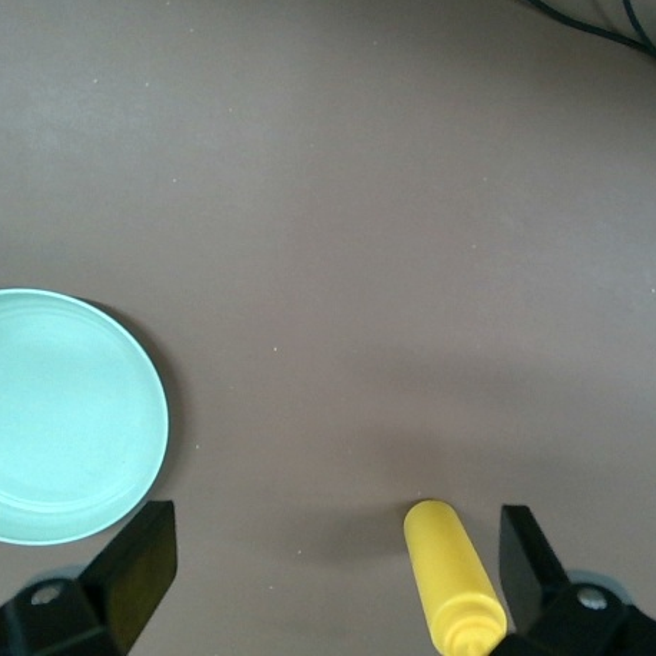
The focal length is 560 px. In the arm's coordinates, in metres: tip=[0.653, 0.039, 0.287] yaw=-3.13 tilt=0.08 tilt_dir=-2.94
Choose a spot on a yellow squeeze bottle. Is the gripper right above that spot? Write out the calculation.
Yellow squeeze bottle: pixel (466, 616)
Going straight down, the gripper lands at: (334, 352)
Offset right in the picture: about 0.075 m
Offset up in the picture: about -0.139 m
Picture right, in the arm's axes = (cos(yaw), sin(yaw)) = (cos(-3.13), sin(-3.13)) = (-1.000, -0.012)
Picture up, in the arm's axes = (-sin(yaw), cos(yaw)) = (0.012, -1.000)
Move = offset right * picture right + offset up * picture up = 0.075 * (-1.000, -0.012) + (-0.139) * (0.012, -1.000) = (-0.077, 0.138) m
New position = tip + move = (0.653, 0.039) + (-0.077, 0.138) = (0.576, 0.177) m
Distance to move = sqrt((-0.077)^2 + 0.138^2) = 0.158 m
Lined up (within 0.02 m)? 0.158 >= 0.02, so no
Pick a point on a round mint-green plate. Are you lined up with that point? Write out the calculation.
Round mint-green plate: pixel (42, 411)
Going straight down, the gripper lands at: (334, 352)
Offset right in the picture: about -0.229 m
Offset up in the picture: about -0.041 m
Picture right, in the arm's axes = (cos(yaw), sin(yaw)) = (cos(-3.13), sin(-3.13)) = (-1.000, -0.012)
Picture up, in the arm's axes = (-sin(yaw), cos(yaw)) = (0.012, -1.000)
Move = offset right * picture right + offset up * picture up = -0.229 * (-1.000, -0.012) + (-0.041) * (0.012, -1.000) = (0.229, 0.044) m
New position = tip + move = (0.653, 0.039) + (0.229, 0.044) = (0.882, 0.083) m
Distance to move = sqrt(0.229^2 + 0.044^2) = 0.233 m
Lined up (within 0.02 m)? 0.233 >= 0.02, so no
